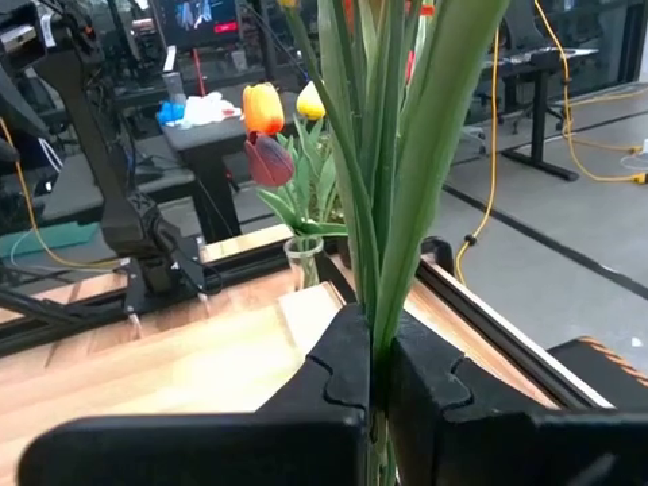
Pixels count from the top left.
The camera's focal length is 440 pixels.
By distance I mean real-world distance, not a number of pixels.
The Euclidean distance from pixel (625,362) to pixel (641,73) measures 4.64 meters.
The Euclidean distance from pixel (253,146) to pixel (29,265) measures 3.38 meters.
The Euclidean distance from pixel (212,141) to pixel (608,292) measures 1.75 meters.
In this image, the depth of pixel (625,362) is roughly 1.50 meters.
The distance between the lens and pixel (608,292) is 1.85 meters.
Of pixel (212,141) and pixel (29,265), the lower depth value goes to pixel (212,141).
